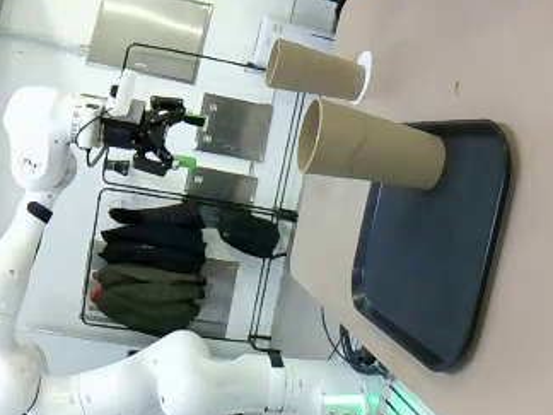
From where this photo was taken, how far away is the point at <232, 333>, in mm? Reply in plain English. The point at <232, 333> has a depth from the camera of 4635 millimeters.
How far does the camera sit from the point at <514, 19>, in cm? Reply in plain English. Looking through the camera, the point at <514, 19> is about 59.8 centimeters away.
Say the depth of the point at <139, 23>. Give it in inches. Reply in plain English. From where the picture was taken, the point at <139, 23> is about 171.8 inches away.
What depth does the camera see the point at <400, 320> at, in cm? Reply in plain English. The point at <400, 320> is at a depth of 73.1 centimeters.
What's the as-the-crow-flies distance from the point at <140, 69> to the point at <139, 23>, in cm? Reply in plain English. A string stretched from the point at <140, 69> to the point at <139, 23> would measure 34.6 centimeters.
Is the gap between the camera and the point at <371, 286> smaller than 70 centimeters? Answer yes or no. no
